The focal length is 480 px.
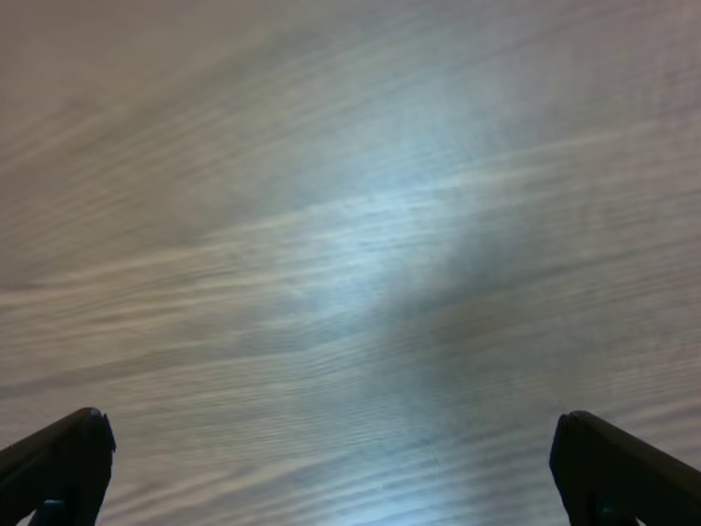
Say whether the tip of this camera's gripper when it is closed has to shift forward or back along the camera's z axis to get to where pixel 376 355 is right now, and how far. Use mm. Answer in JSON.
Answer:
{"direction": "forward", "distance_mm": 218}

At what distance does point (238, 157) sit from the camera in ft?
1.05

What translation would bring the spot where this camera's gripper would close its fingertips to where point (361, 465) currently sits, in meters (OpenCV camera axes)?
(0.011, 0.100, 0.221)

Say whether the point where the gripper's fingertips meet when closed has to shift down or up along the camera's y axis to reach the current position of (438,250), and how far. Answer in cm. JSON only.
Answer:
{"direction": "up", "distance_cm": 4.2}

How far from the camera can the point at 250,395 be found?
326 millimetres

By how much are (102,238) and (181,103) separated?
0.11 metres

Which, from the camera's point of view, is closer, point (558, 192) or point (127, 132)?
point (558, 192)

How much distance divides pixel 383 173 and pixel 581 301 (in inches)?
5.73

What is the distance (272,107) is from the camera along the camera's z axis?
1.040ft

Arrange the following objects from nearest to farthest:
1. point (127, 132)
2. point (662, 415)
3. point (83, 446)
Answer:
point (83, 446)
point (662, 415)
point (127, 132)

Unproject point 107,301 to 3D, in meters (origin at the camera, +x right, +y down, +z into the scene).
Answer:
(-0.179, 0.028, 0.340)

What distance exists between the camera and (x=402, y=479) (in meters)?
0.31

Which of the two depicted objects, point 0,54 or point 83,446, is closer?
point 83,446

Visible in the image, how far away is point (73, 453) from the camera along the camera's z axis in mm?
79

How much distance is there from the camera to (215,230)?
1.069 ft

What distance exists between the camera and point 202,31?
0.32 meters

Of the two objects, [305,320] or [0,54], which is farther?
[0,54]

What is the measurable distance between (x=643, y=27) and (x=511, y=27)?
74 millimetres

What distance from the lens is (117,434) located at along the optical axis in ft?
1.12

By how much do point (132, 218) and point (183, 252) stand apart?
0.05 meters

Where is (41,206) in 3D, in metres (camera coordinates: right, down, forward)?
(-0.233, -0.042, 0.346)

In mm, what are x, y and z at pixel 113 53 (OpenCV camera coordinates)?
(-172, -152, 333)

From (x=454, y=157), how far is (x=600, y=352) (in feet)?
0.49

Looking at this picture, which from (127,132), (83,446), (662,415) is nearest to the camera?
(83,446)

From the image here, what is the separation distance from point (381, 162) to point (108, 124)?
0.20 m

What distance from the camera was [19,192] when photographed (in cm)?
34.8

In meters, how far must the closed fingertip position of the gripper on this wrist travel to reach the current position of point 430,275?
0.22
